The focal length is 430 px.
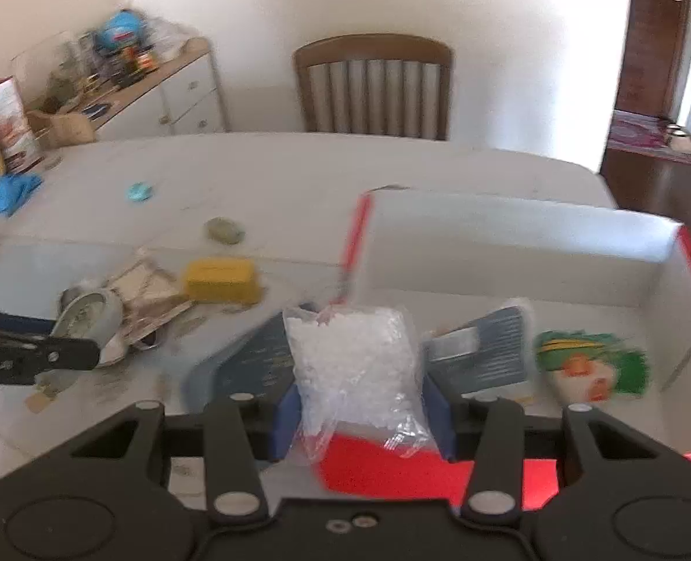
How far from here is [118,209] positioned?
0.58 m

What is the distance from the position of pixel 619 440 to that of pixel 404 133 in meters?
1.28

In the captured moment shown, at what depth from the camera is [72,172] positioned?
711mm

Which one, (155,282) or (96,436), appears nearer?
(96,436)

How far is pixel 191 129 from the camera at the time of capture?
3.952ft

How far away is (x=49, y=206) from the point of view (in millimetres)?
627

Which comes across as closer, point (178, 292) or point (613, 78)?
point (178, 292)

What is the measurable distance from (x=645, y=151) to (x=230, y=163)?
97.84 inches

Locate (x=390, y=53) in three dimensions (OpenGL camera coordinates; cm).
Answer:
(11.8, 62.4, -106.9)

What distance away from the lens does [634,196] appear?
1.75 meters

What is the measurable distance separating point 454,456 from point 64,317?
0.26 meters

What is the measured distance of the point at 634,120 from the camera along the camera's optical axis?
229.8 centimetres

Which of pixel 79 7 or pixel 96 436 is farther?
pixel 79 7

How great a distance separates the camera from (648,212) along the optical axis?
1.66 metres

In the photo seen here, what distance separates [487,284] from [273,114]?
119.1cm

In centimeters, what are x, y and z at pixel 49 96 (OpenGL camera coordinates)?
(-79.3, 48.4, -87.4)

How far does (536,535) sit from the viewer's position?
1.85 inches

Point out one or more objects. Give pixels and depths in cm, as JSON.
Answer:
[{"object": "green-and-orange pouch", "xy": [590, 362], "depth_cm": 27.6}, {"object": "dark packet", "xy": [483, 356], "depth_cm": 29.1}, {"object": "box", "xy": [521, 237], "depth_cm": 34.0}]
